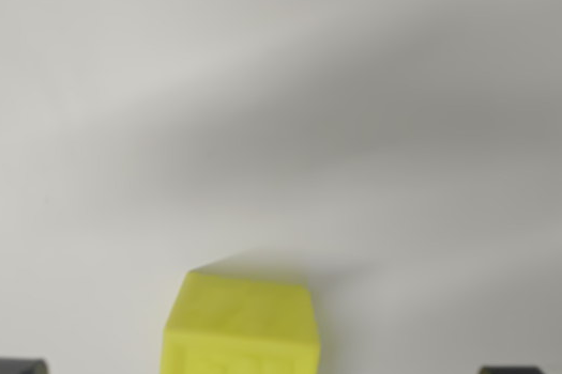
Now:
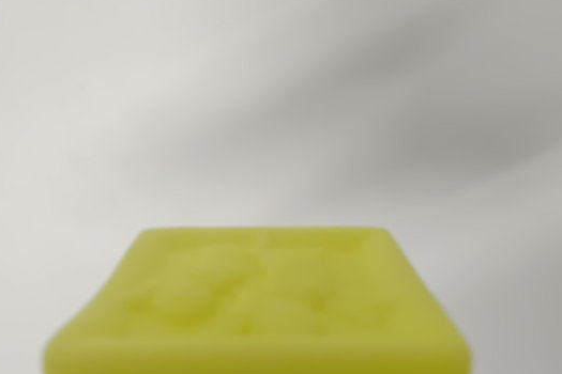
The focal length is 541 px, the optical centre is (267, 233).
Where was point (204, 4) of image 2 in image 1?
[195, 133]
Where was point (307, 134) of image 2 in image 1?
[291, 277]
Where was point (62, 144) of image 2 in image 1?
[19, 257]
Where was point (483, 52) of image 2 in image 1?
[490, 220]
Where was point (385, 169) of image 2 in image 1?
[371, 322]
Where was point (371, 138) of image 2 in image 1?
[360, 290]
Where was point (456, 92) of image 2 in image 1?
[456, 255]
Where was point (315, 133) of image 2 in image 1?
[300, 277]
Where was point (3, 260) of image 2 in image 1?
out of view
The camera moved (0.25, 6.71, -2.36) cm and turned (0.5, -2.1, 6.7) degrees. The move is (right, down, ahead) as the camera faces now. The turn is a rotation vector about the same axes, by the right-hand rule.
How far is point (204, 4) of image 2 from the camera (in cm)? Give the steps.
Match in image 1: (195, 133)
Lens distortion: small
Corrected for the turn = (195, 133) rotated by (-0.5, 2.1, -6.7) degrees = (204, 146)
Disparity in y = 146 − 4 = 142 px
Pixels from centre = 146 − 233 = -87 px
Depth = (focal length × move down − pixels from centre × move ahead) ÷ disparity = (541 × 6.71 − (-87) × (-2.36)) ÷ 142 = (3630.11 − 205.32) ÷ 142 = 3424.79 ÷ 142 = 24.1 cm
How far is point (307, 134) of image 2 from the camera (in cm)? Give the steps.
Match in image 1: (291, 277)
Lens distortion: small
Corrected for the turn = (291, 277) rotated by (-0.5, 2.1, -6.7) degrees = (316, 278)
Disparity in y = 278 − 134 = 144 px
Pixels from centre = 278 − 233 = 45 px
Depth = (focal length × move down − pixels from centre × move ahead) ÷ disparity = (541 × 6.71 − 45 × (-2.36)) ÷ 144 = (3630.11 − (-106.2)) ÷ 144 = 3736.31 ÷ 144 = 25.9 cm
